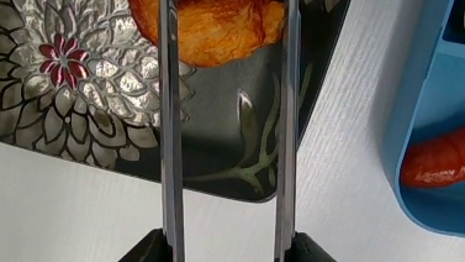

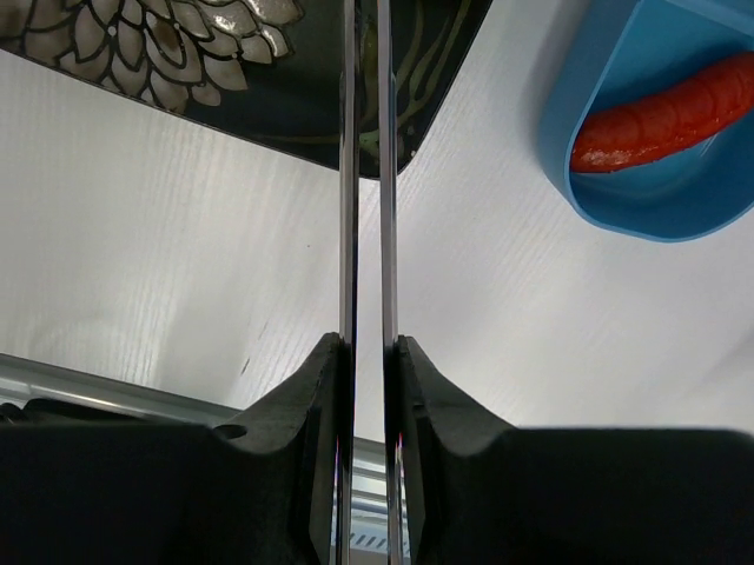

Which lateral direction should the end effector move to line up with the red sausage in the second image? right
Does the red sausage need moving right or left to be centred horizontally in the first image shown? left
